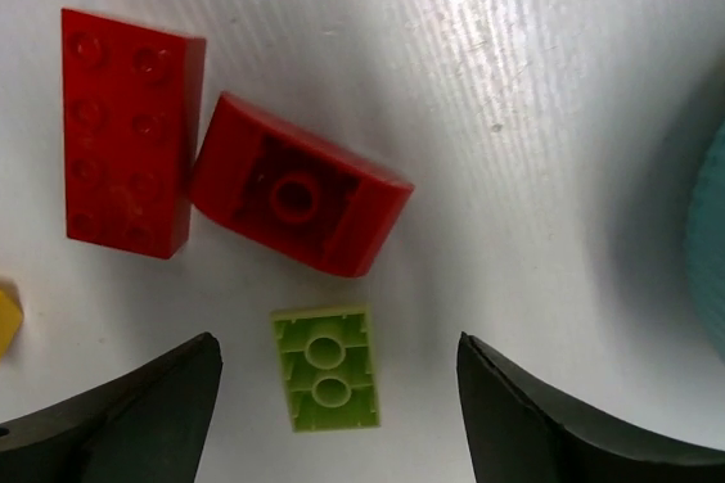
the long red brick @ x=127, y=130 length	2.5 inches
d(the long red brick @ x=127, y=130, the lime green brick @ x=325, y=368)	3.6 inches
